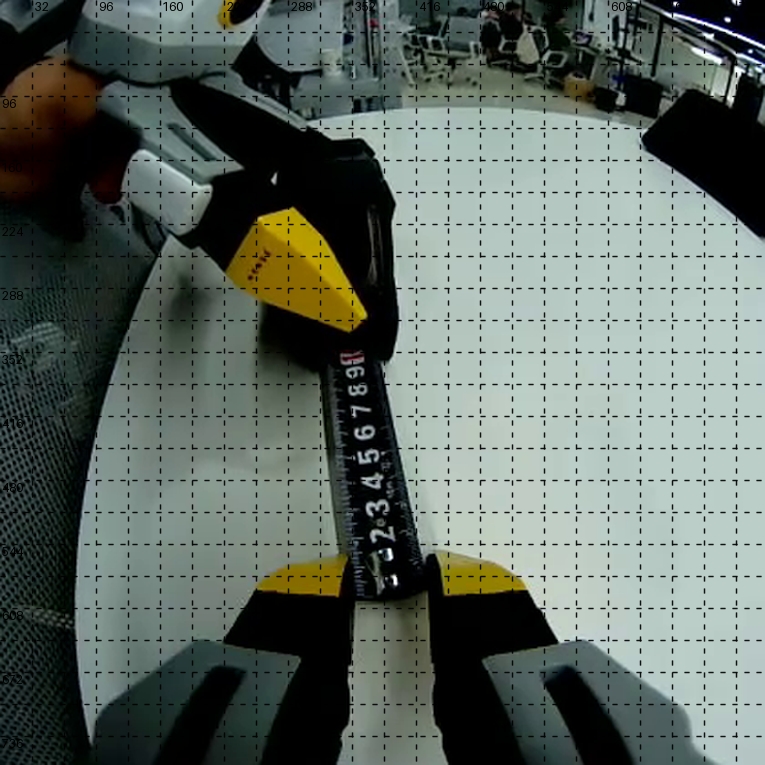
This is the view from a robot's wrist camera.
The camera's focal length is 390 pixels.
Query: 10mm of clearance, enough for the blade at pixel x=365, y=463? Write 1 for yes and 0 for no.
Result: 0
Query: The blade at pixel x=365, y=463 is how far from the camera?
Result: It's 135mm away.
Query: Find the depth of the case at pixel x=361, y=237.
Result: Roughly 139mm.
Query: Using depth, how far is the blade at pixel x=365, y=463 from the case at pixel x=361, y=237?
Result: I get 83mm.
